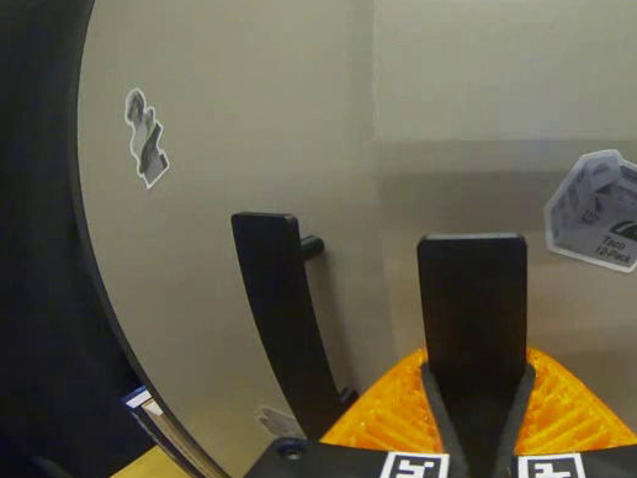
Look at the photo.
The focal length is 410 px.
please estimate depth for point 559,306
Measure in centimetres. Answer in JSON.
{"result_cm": 12.9}
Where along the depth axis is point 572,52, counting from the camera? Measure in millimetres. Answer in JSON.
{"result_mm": 100}
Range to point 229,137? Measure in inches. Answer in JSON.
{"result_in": 7.2}
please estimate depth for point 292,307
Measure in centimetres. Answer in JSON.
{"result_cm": 14.5}
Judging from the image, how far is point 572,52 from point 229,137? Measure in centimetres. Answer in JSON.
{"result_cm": 15.4}
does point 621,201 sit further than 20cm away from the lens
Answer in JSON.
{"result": false}
